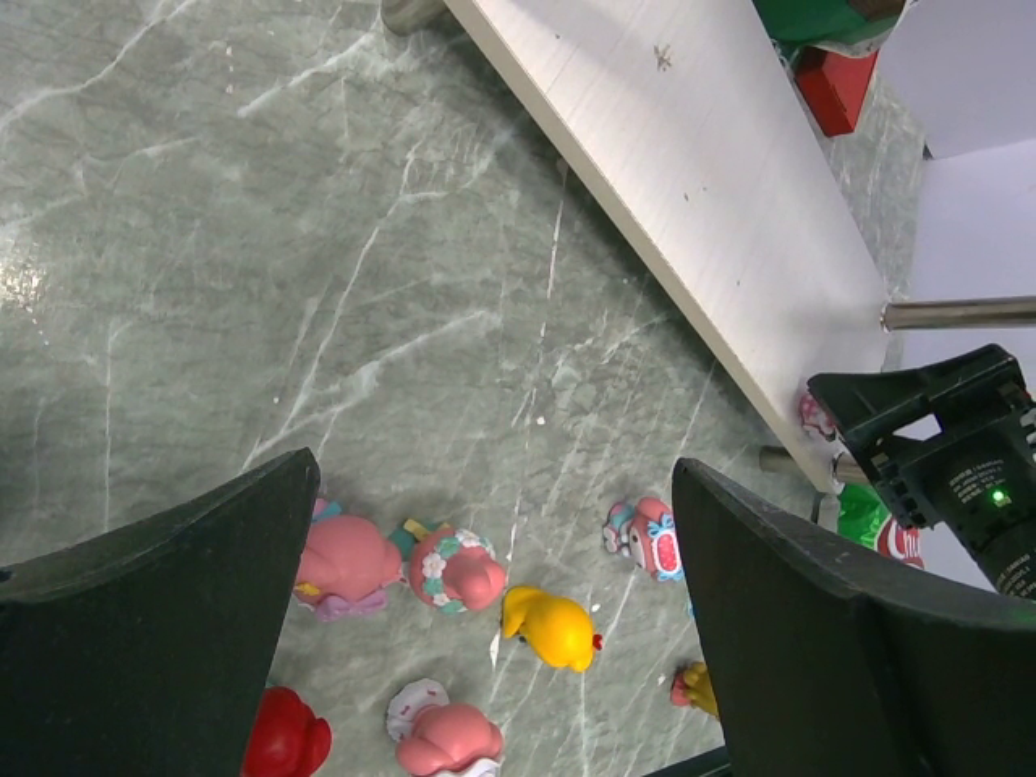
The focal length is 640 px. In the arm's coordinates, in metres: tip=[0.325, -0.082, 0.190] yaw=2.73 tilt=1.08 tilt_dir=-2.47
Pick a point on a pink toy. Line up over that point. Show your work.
Pink toy: pixel (447, 740)
Where the gripper would land: (245, 431)
Error right in the picture: about 0.083 m
Error up in the picture: about -0.149 m
Picture right, in the arm's axes = (cos(yaw), sin(yaw)) = (cos(2.73), sin(2.73)) = (-0.916, 0.400)
Picture up, in the arm's axes = (-sin(yaw), cos(yaw)) = (-0.400, -0.916)
Move = error right * picture right + error up * picture up = 0.083 * (-0.916, 0.400) + (-0.149) * (-0.400, -0.916) = (-0.016, 0.170) m
Target = tip + move = (0.325, -0.082) + (-0.016, 0.170) = (0.309, 0.088) m
Distance to move = sqrt((-0.016)^2 + 0.170^2) = 0.171 m
Lined up to begin with (within 0.02 m)? 0.171 >= 0.02, so no
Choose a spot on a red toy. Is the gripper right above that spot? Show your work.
Red toy: pixel (288, 745)
Where the gripper would land: (245, 431)
Error right in the picture: about 0.005 m
Error up in the picture: about -0.124 m
Picture right, in the arm's axes = (cos(yaw), sin(yaw)) = (cos(2.73), sin(2.73)) = (-0.916, 0.400)
Picture up, in the arm's axes = (-sin(yaw), cos(yaw)) = (-0.400, -0.916)
Move = error right * picture right + error up * picture up = 0.005 * (-0.916, 0.400) + (-0.124) * (-0.400, -0.916) = (0.045, 0.116) m
Target = tip + move = (0.325, -0.082) + (0.045, 0.116) = (0.370, 0.034) m
Distance to move = sqrt(0.045^2 + 0.116^2) = 0.124 m
Lined up (within 0.02 m)? 0.124 >= 0.02, so no
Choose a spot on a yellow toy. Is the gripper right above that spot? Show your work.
Yellow toy: pixel (556, 627)
Where the gripper would land: (245, 431)
Error right in the picture: about 0.155 m
Error up in the picture: about -0.111 m
Picture right, in the arm's axes = (cos(yaw), sin(yaw)) = (cos(2.73), sin(2.73)) = (-0.916, 0.400)
Picture up, in the arm's axes = (-sin(yaw), cos(yaw)) = (-0.400, -0.916)
Move = error right * picture right + error up * picture up = 0.155 * (-0.916, 0.400) + (-0.111) * (-0.400, -0.916) = (-0.098, 0.164) m
Target = tip + move = (0.325, -0.082) + (-0.098, 0.164) = (0.227, 0.082) m
Distance to move = sqrt((-0.098)^2 + 0.164^2) = 0.191 m
Lined up (within 0.02 m)? 0.191 >= 0.02, so no
